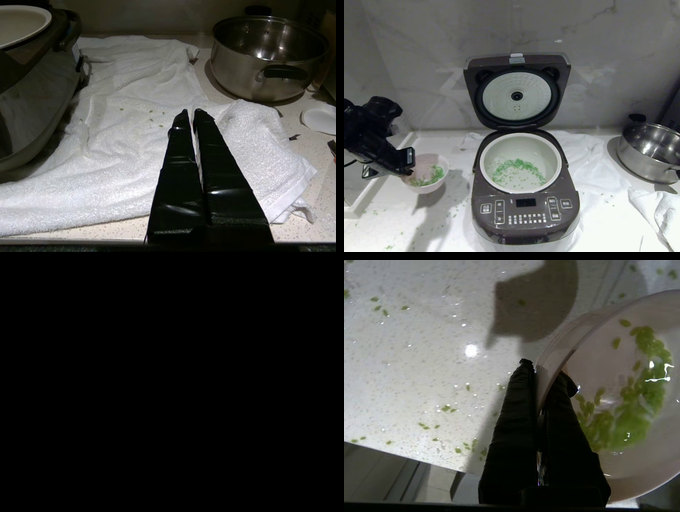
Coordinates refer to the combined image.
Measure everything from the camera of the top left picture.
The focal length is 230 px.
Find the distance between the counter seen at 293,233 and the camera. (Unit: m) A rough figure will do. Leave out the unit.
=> 0.29
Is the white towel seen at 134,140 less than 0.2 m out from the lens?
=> No
